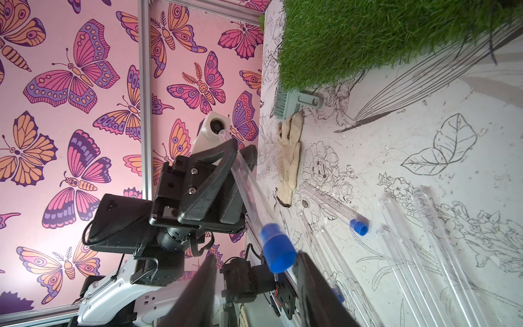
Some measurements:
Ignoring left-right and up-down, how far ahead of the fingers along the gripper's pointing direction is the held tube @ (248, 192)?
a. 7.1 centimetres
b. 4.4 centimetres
b.
